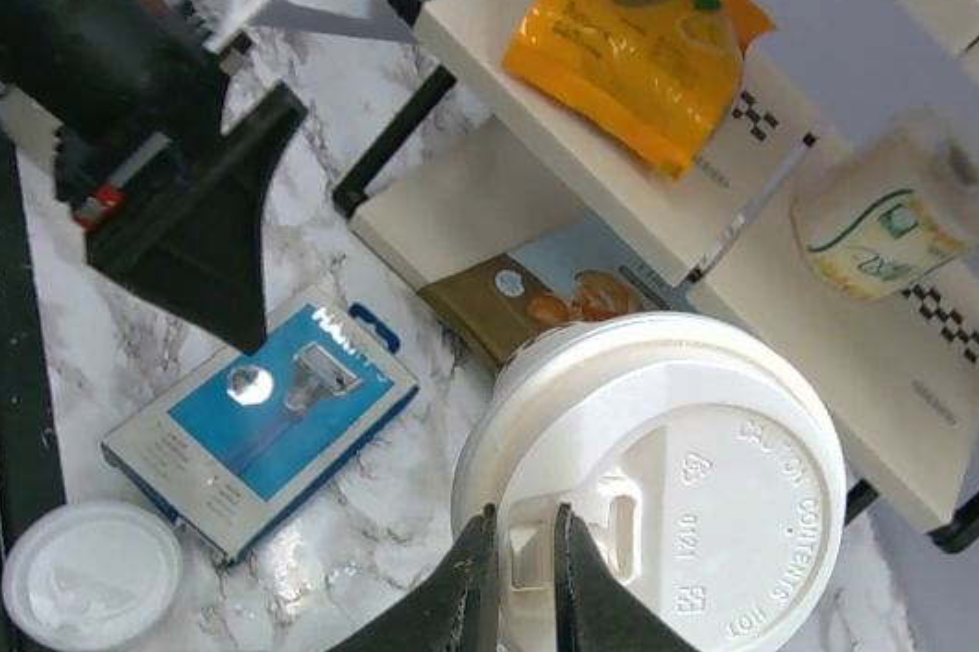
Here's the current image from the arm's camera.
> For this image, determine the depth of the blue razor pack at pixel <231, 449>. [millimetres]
491 mm
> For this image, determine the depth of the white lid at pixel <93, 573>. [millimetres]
440 mm
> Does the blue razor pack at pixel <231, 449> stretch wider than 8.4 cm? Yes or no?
yes
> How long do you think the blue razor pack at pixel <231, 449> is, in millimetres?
210 mm
